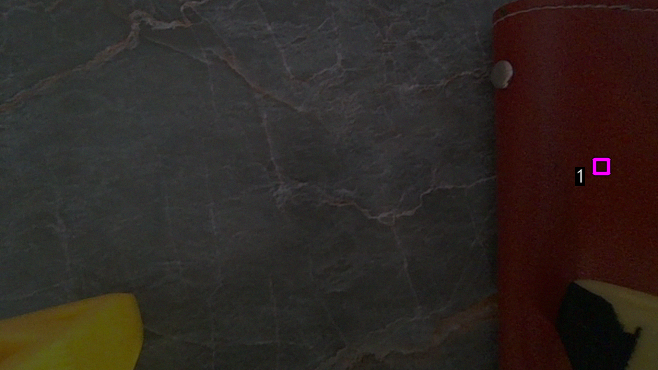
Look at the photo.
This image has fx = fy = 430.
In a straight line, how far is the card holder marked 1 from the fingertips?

2.5 inches

